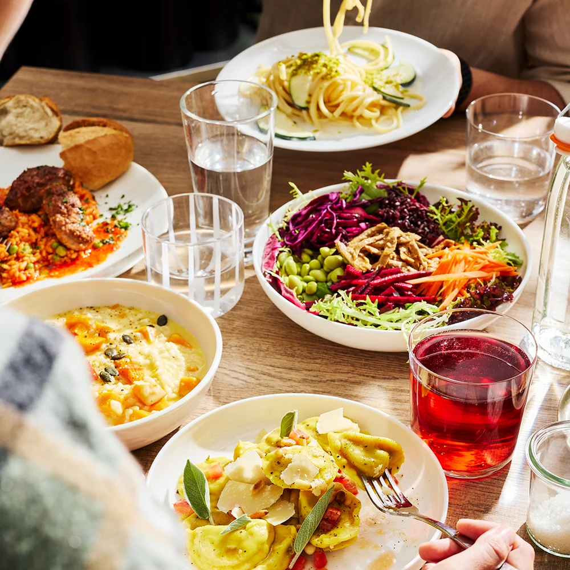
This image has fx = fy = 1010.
Input: Estimate the camera's range to the crusty bread loaf located at column 96, row 150. (Unit: cm)
Output: 100.3
Input: The white plate located at column 387, row 336 is less than 50 cm from camera, true?
Output: no
Input: Find the depth of the glass of red juice located at column 469, row 387. (Unit: cm)
Output: 67.6
